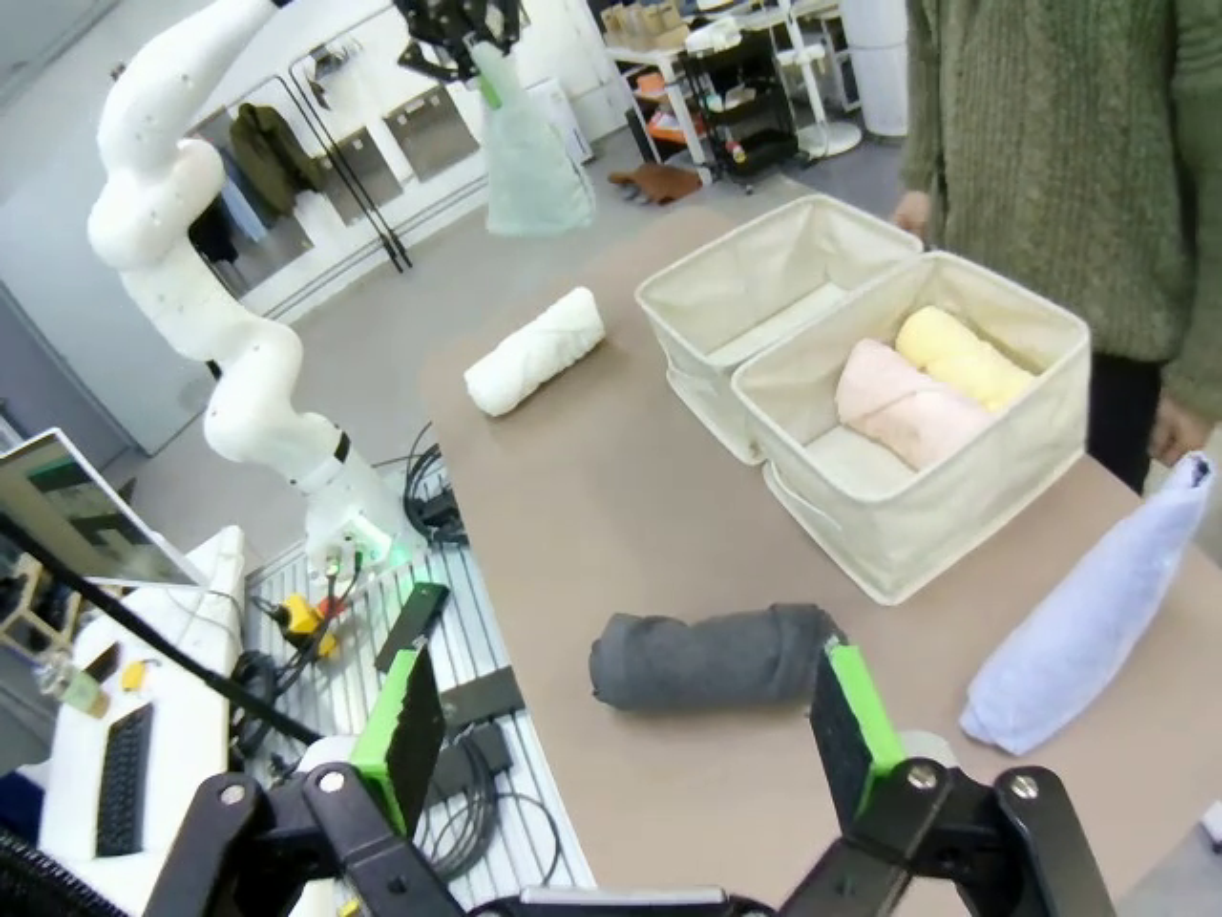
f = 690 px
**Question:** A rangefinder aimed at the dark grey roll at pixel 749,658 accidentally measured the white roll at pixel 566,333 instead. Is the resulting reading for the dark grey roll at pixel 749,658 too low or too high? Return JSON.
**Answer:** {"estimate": "too high"}

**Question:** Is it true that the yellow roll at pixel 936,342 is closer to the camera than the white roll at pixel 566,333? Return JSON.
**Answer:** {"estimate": "yes"}

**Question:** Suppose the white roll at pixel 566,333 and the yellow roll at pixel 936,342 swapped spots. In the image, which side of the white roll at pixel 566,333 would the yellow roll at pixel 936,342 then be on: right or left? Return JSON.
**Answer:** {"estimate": "left"}

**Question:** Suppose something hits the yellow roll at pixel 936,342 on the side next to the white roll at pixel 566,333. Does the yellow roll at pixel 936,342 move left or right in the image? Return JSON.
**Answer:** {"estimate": "right"}

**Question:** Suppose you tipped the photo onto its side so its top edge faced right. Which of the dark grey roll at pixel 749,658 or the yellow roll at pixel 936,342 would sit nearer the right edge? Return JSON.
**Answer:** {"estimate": "the yellow roll"}

